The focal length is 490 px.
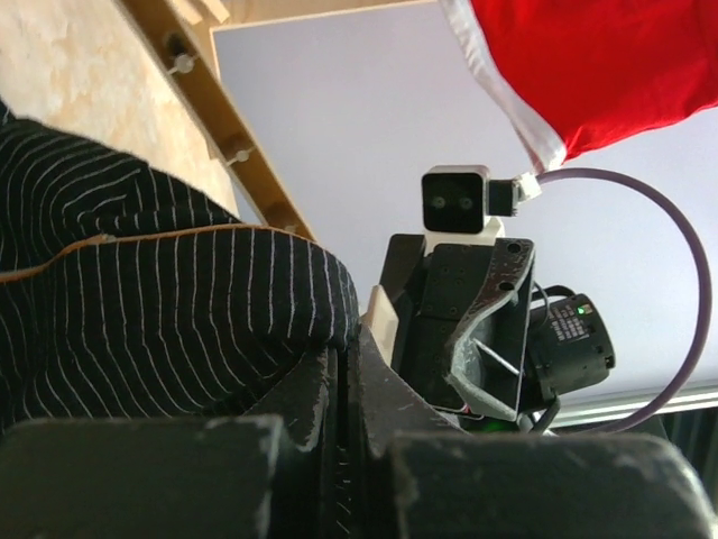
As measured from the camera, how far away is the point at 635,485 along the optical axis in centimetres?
3.1

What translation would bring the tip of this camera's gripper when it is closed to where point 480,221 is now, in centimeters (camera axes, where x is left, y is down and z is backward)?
(-8.3, -5.0, -16.6)

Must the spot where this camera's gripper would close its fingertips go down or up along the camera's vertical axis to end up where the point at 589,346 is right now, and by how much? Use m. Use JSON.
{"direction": "down", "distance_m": 0.032}

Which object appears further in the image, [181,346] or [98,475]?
[181,346]

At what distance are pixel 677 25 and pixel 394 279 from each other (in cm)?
30.9

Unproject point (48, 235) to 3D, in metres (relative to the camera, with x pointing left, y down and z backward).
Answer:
(0.091, -0.010, -0.138)

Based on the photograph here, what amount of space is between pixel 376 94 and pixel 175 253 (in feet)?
1.802

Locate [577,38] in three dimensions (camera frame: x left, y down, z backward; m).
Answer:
(-0.166, -0.176, -0.371)

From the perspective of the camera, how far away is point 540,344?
328 millimetres

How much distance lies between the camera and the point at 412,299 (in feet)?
0.900

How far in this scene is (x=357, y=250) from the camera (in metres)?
0.711

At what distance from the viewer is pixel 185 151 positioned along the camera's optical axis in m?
0.418

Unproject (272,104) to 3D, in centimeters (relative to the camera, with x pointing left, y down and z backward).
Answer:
(11.2, -21.1, -61.7)

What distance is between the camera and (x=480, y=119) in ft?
2.115

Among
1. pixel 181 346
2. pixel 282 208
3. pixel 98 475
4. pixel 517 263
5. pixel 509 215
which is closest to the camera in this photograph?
pixel 98 475

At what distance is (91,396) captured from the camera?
12.2 cm

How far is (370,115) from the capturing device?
0.632 metres

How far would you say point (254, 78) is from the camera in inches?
23.67

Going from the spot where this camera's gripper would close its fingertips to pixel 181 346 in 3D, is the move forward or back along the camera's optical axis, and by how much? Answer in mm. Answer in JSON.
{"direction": "back", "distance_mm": 29}

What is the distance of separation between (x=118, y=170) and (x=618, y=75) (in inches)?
14.68

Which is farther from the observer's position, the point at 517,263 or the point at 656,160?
the point at 656,160

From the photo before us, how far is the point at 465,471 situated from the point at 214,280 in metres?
0.100

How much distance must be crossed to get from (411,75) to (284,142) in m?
0.183

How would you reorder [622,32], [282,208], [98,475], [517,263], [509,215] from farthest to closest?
[622,32], [509,215], [517,263], [282,208], [98,475]

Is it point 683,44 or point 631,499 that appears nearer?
point 631,499

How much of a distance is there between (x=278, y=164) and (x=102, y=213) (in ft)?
1.738

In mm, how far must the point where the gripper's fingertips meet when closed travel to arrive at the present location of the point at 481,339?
106
